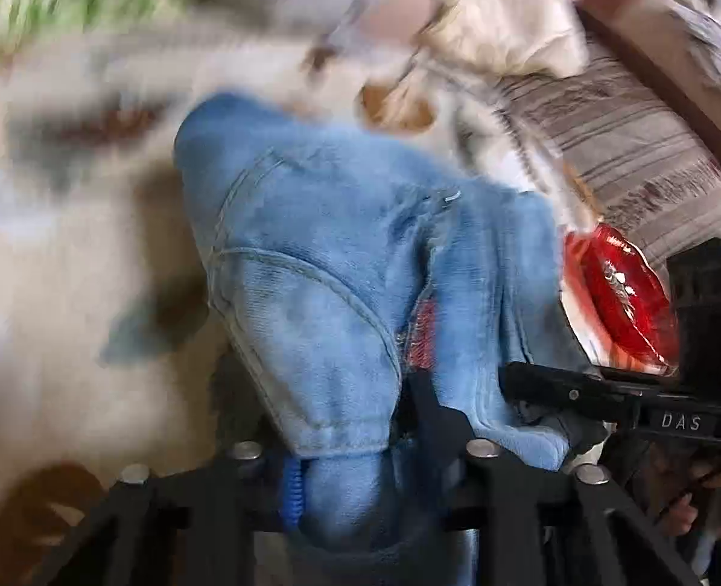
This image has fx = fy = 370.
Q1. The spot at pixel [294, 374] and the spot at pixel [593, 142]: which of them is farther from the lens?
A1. It would be the spot at pixel [593, 142].

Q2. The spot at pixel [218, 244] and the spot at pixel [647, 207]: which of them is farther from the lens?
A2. It would be the spot at pixel [647, 207].

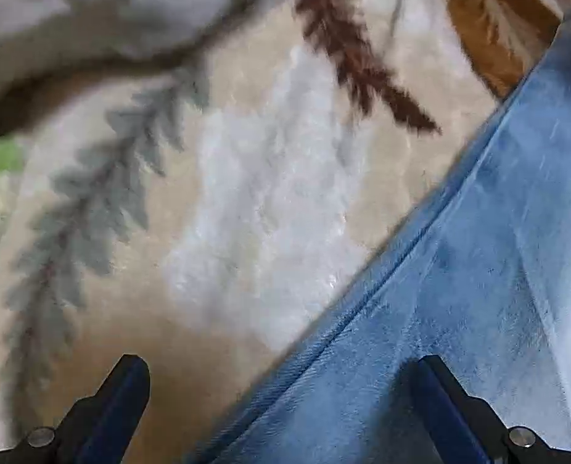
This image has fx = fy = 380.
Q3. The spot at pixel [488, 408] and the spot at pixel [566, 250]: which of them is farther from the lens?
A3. It would be the spot at pixel [566, 250].

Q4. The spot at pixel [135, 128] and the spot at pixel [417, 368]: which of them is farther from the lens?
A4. It would be the spot at pixel [135, 128].

